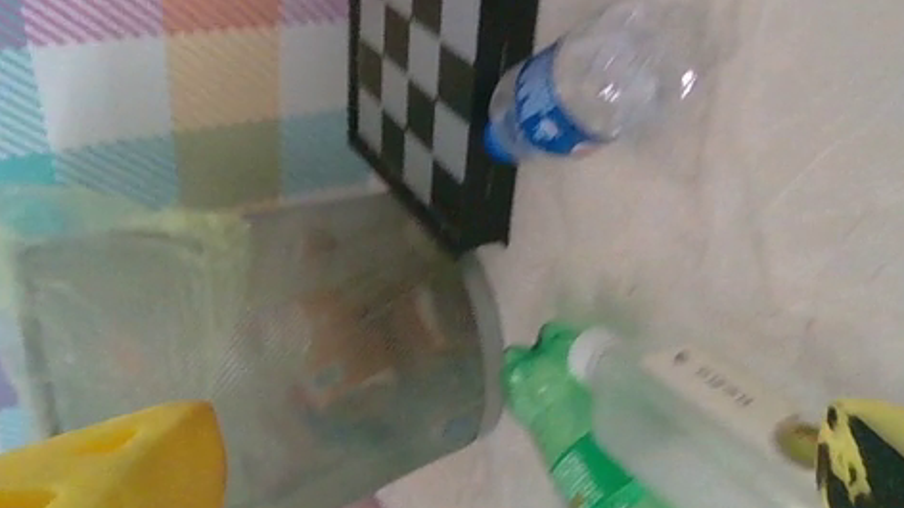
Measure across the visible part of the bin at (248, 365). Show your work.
Actual span ≈ 28.5 cm
Edge pixels: (29, 409), (492, 334)
Span in the image = √((492 - 29)² + (409 - 334)²) = 469 px
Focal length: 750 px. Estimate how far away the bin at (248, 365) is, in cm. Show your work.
Distance from the camera = focal length × actual span / span in the image = 750 × 28.5 / 469 = 45.6 cm
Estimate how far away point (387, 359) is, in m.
0.502
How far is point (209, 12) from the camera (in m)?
0.570
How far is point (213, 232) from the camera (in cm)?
47.6
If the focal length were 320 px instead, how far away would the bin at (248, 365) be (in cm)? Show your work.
Distance from the camera = focal length × actual span / span in the image = 320 × 28.5 / 469 = 19.4 cm
